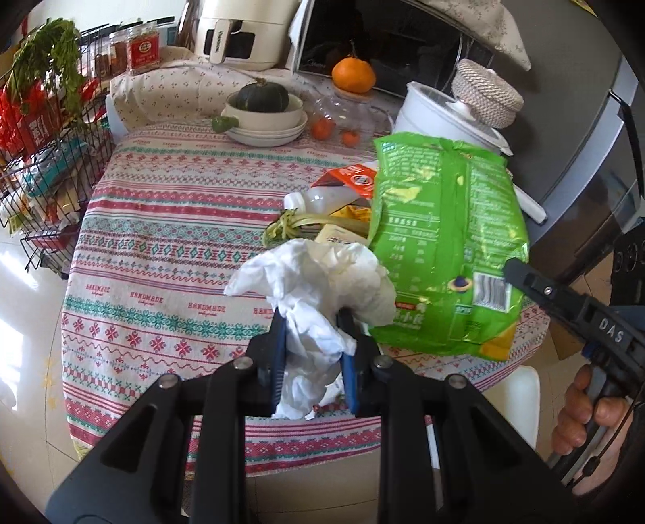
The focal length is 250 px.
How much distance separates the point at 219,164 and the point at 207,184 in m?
0.06

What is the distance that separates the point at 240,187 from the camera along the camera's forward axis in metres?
0.35

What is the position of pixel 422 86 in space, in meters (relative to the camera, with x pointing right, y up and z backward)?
(0.220, 0.335, -0.377)

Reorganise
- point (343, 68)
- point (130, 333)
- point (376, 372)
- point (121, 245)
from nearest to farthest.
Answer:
1. point (376, 372)
2. point (130, 333)
3. point (121, 245)
4. point (343, 68)

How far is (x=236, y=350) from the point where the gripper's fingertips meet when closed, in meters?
0.13

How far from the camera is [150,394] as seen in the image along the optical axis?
56mm

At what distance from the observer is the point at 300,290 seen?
105 mm

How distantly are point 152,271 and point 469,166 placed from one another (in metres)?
0.34

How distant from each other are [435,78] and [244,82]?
45.1 centimetres

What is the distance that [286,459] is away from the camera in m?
0.17

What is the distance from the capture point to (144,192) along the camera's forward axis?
304mm

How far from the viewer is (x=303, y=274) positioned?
107 millimetres

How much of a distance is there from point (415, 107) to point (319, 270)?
0.40m

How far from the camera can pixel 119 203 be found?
10.91 inches

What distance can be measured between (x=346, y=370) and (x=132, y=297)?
0.806ft

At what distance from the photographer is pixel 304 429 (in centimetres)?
18.8

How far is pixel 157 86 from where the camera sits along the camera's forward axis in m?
0.41

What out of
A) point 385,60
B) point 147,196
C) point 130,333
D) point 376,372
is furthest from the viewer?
point 385,60

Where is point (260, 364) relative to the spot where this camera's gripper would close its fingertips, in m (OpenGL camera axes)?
(-0.017, -0.002, 0.054)

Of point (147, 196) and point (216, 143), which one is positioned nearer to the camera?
point (147, 196)

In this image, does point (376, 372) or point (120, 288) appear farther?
point (120, 288)

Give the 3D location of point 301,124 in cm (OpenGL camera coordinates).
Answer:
(-2.0, 24.4, -42.3)

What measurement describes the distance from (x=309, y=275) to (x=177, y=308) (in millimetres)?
188

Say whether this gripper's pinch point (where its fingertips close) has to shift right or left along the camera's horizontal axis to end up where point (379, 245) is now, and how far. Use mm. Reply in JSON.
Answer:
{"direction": "right", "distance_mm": 48}

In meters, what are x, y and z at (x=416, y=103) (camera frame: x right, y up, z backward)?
(0.181, 0.263, -0.347)

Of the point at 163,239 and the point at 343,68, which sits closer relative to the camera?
the point at 163,239

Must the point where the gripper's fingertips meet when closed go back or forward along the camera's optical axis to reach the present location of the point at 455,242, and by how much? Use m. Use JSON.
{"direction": "forward", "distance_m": 0.033}
